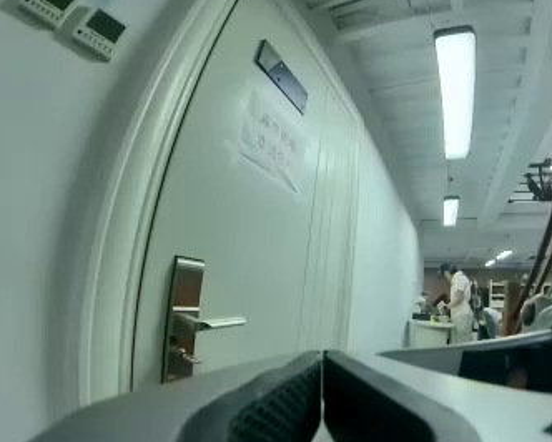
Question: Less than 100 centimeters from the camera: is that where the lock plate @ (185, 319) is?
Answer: yes

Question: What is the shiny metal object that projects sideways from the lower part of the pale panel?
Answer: A door handle.

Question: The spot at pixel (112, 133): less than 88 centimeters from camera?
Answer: yes

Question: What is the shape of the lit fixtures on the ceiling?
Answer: The lit fixtures are long and rectangular.

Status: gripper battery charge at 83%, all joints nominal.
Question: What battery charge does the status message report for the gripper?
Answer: The reported gripper battery charge is 83%.

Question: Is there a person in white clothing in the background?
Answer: Yes, a person in white clothing is standing in the background.

